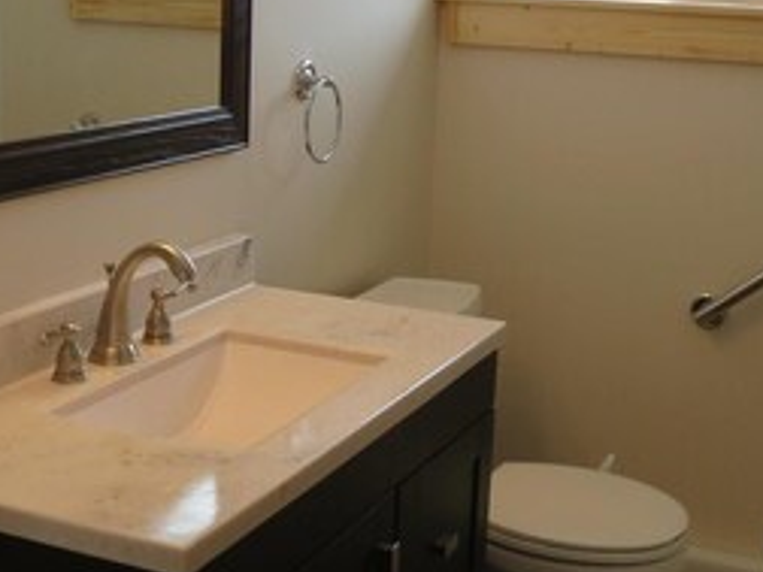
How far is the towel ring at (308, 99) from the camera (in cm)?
266.4
